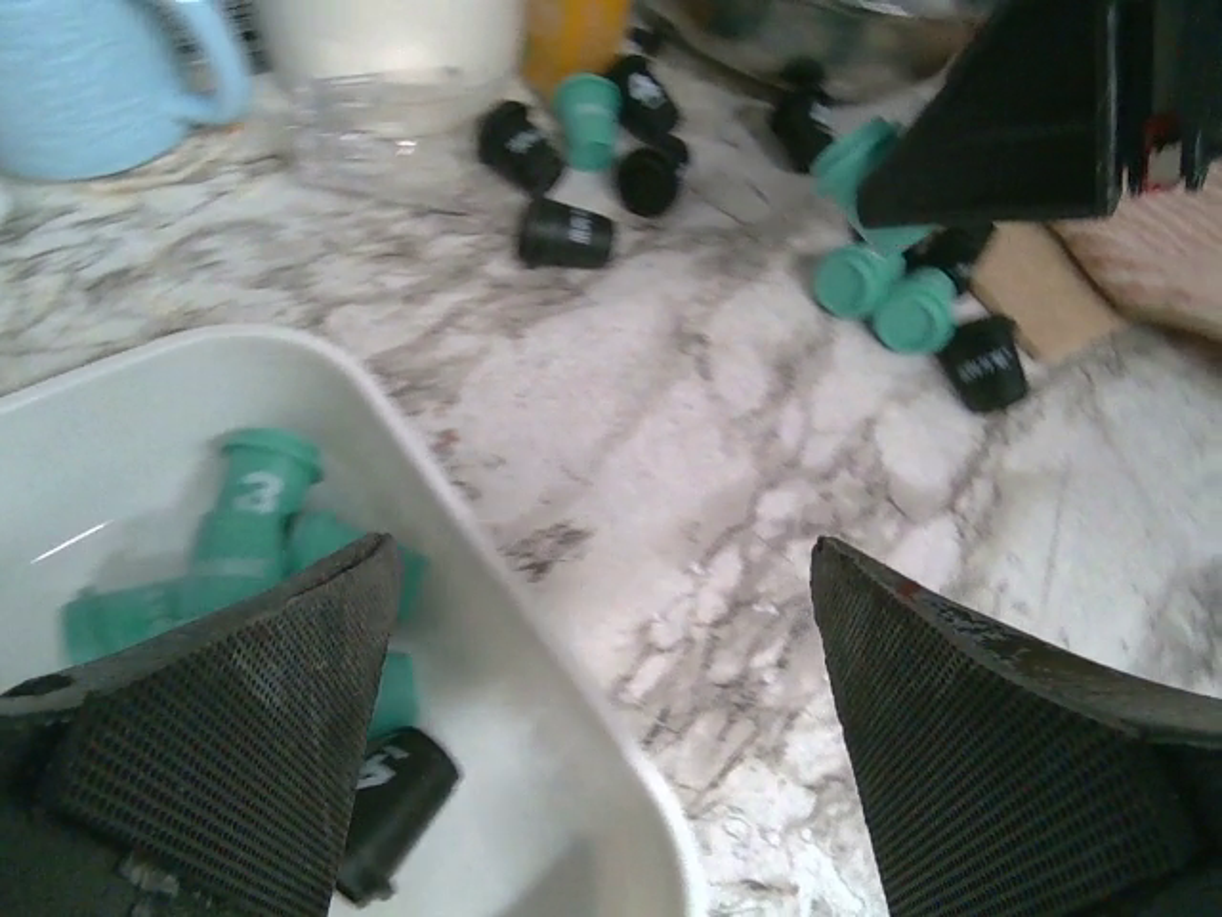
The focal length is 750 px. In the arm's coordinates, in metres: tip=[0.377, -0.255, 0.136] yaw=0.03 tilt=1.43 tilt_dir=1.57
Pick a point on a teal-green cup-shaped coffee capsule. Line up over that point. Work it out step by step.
Teal-green cup-shaped coffee capsule: pixel (273, 469)
Going straight down, the gripper lands at: (541, 658)
Offset right in the image ≈ -0.092 m
Offset up in the image ≈ 0.068 m
Image right, in the arm's axes = (cos(yaw), sin(yaw)) = (cos(0.03), sin(0.03)) = (1.000, 0.030)
Image up, in the arm's axes = (-sin(yaw), cos(yaw)) = (-0.030, 1.000)
Move = offset right · image right + offset up · image up = -0.092 · (1.000, 0.030) + 0.068 · (-0.030, 1.000) = (-0.094, 0.065) m
New position = tip + move = (0.377, -0.255) + (-0.094, 0.065) = (0.283, -0.190) m
Distance to move = √((-0.094)² + 0.065²) = 0.114 m
Lined up before the move (within 0.02 m)? 0.114 ≥ 0.02, so no
